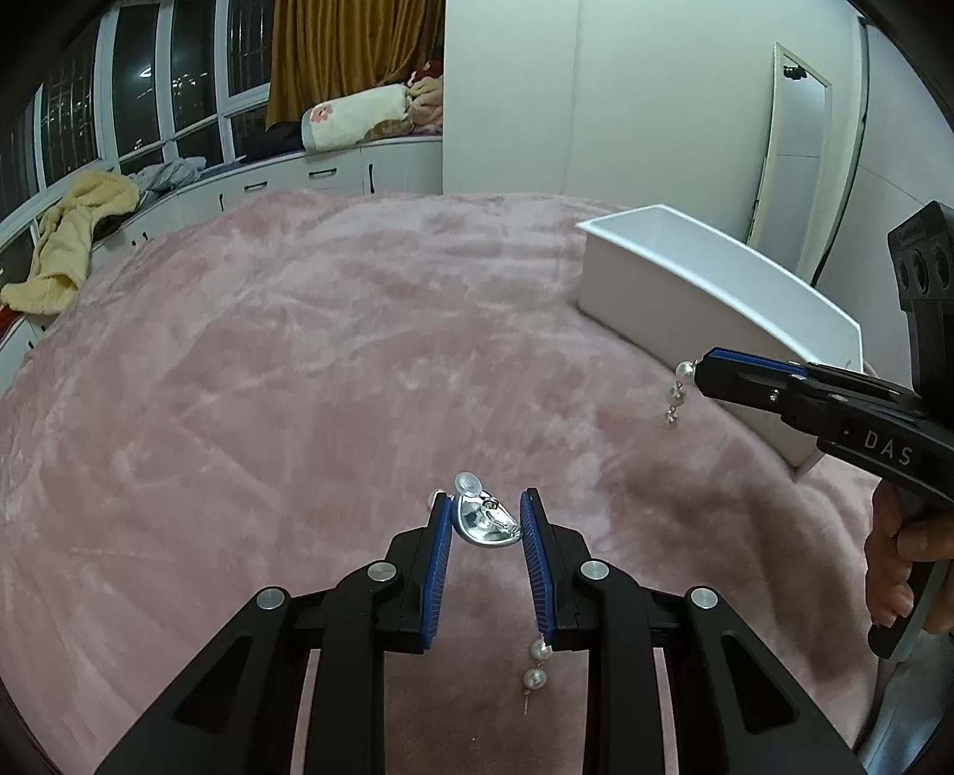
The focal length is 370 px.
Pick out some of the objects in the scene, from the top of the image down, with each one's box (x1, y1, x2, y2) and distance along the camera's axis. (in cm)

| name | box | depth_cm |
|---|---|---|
| white rolled blanket | [302, 84, 413, 153] | 101.1 |
| white cabinet | [360, 138, 442, 194] | 119.8 |
| white cabinet | [219, 149, 364, 211] | 120.5 |
| white plastic box | [579, 204, 863, 470] | 25.3 |

